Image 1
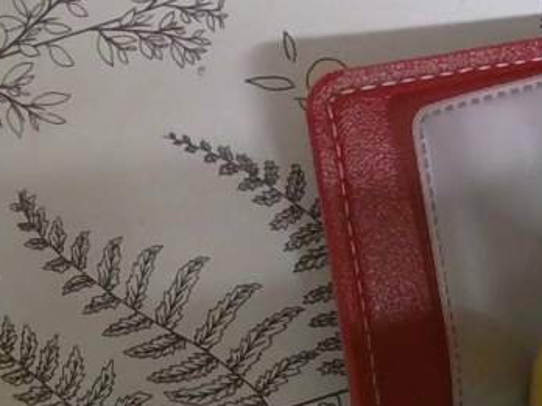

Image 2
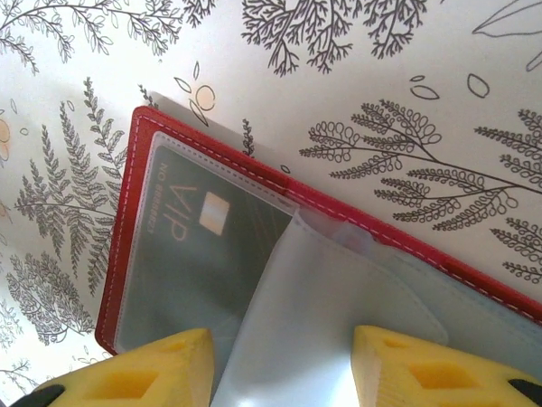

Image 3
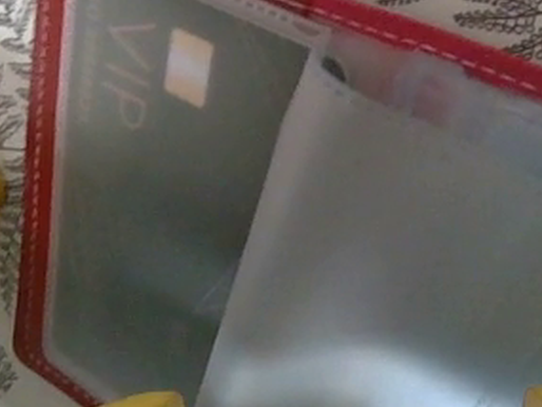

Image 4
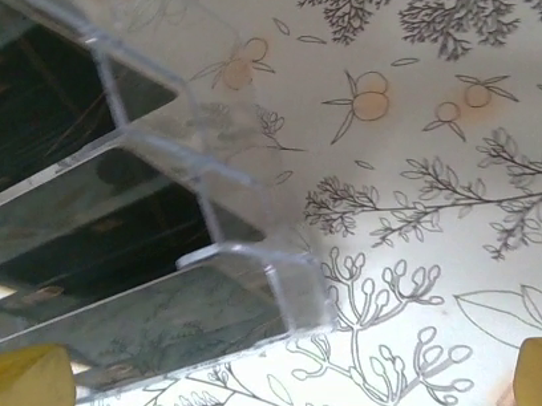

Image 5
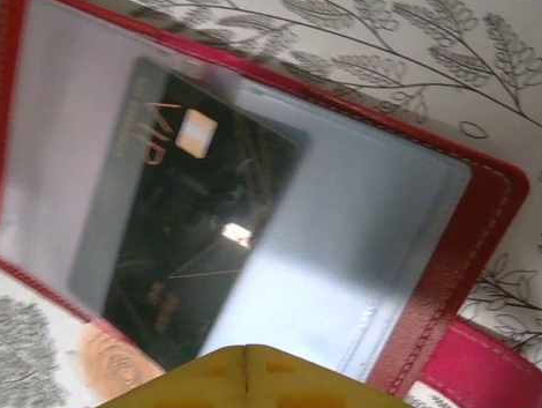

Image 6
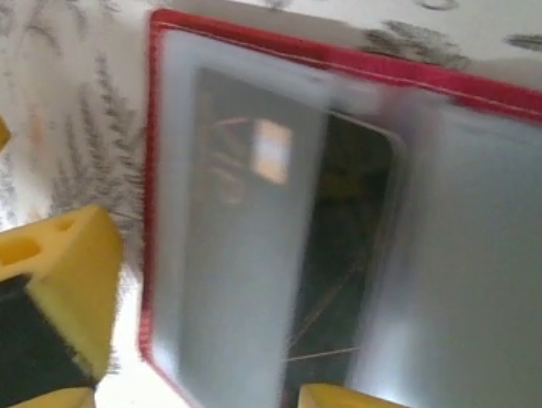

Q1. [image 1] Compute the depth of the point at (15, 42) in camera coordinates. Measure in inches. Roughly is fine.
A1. I'd say 4 inches.

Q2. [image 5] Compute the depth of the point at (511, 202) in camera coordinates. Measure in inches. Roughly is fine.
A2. It's about 4 inches away.

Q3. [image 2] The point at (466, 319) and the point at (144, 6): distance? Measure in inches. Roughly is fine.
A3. 5 inches

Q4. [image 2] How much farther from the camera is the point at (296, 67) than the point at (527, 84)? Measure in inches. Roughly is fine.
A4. By about 1 inch.

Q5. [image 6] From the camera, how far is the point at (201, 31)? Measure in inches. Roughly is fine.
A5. Roughly 5 inches from the viewpoint.

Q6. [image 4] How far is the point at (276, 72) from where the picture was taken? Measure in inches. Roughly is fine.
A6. 7 inches.

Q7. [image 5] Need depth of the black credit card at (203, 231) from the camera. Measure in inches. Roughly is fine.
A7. Close to 5 inches.

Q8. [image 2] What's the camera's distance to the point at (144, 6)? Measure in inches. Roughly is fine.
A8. The camera is 4 inches from the point at (144, 6).

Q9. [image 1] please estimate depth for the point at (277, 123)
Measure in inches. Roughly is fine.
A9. Depth: 4 inches.

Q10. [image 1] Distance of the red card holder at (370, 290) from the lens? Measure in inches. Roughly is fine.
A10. It's about 4 inches away.

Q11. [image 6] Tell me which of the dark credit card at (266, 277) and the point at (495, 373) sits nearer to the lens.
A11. The point at (495, 373) is closer to the camera.

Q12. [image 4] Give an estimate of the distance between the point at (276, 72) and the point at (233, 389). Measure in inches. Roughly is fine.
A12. Around 4 inches, point to point.

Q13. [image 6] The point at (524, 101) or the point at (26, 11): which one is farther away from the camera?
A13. Farther: the point at (26, 11)

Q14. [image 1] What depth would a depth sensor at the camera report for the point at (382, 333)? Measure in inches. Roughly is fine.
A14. Roughly 4 inches from the viewpoint.

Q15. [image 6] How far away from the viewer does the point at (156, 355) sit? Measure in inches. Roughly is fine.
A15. Approximately 7 inches.

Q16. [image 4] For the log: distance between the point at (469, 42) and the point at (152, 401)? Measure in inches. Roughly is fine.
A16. Around 6 inches, point to point.

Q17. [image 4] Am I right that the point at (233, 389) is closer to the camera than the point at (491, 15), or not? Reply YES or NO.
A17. NO

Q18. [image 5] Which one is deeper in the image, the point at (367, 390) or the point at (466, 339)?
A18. I think the point at (466, 339).

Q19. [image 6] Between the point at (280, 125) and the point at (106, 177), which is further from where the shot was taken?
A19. The point at (106, 177) is the more distant one.

